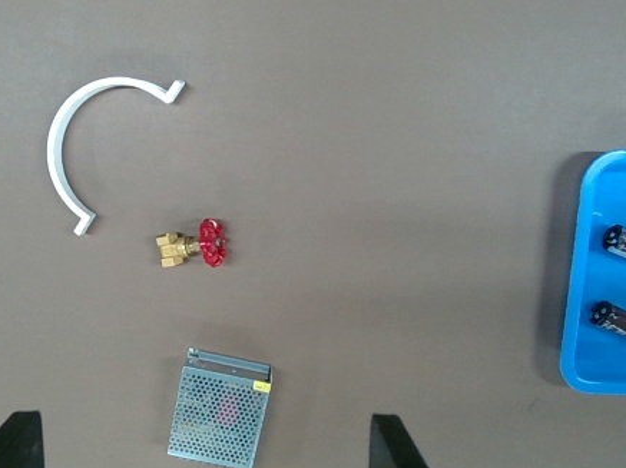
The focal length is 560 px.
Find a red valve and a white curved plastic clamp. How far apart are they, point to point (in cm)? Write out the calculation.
Red valve: at (212, 239), depth ≈ 58.1 cm
White curved plastic clamp: at (116, 82), depth ≈ 57.7 cm
Gap across the image ≈ 19.2 cm
Depth gap = 58.1 - 57.7 = 0.4 cm
Total distance = √(gap across the image² + depth gap²) = √(19.2² + 0.4²) = 19.2 cm
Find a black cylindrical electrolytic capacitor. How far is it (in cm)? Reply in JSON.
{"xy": [606, 315], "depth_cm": 59.0}
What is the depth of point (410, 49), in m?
0.579
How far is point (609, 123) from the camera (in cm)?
58.3
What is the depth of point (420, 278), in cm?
62.0
